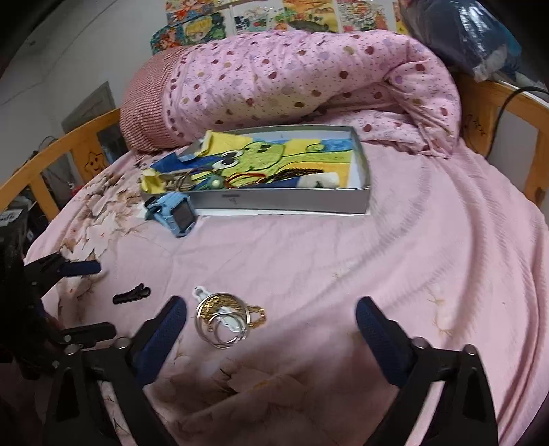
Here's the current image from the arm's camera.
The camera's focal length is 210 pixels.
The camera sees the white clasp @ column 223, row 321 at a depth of 6 inches.
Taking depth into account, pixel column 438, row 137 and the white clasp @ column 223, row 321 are 17 inches apart.
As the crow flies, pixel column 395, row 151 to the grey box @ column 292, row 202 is 10 inches.
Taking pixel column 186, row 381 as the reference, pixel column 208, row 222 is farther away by 5 inches.
